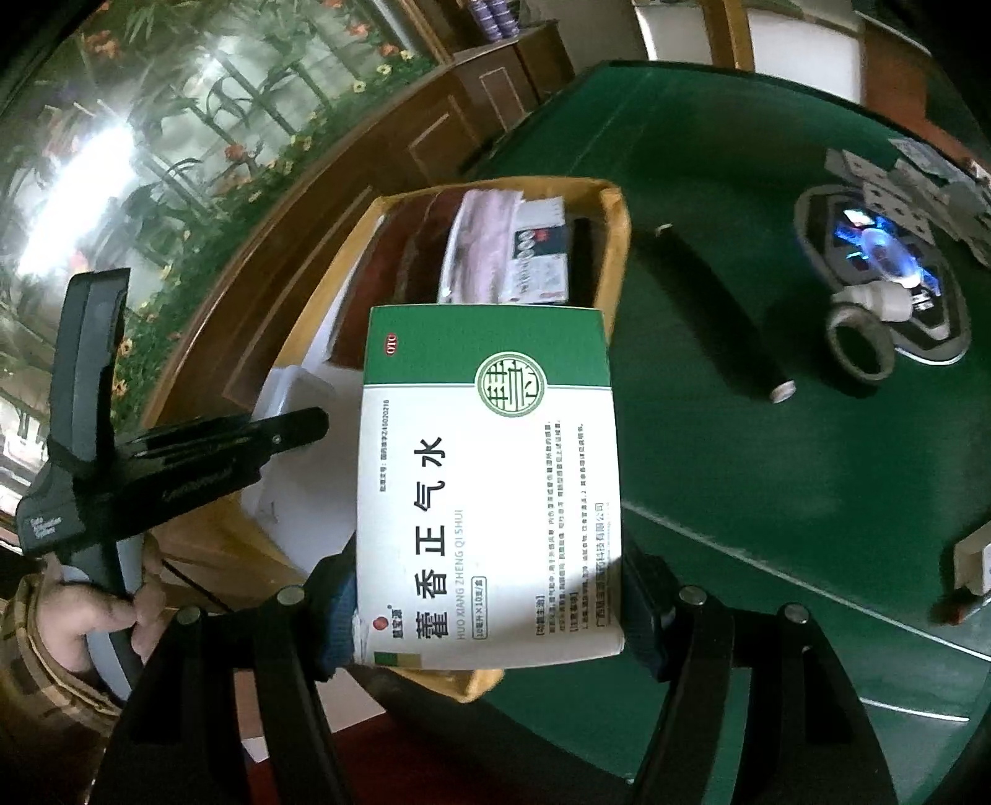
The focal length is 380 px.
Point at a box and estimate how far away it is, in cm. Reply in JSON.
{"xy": [490, 474], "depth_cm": 9.4}
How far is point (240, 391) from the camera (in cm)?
79.9
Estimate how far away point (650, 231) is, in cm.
24.9
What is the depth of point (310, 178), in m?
0.741
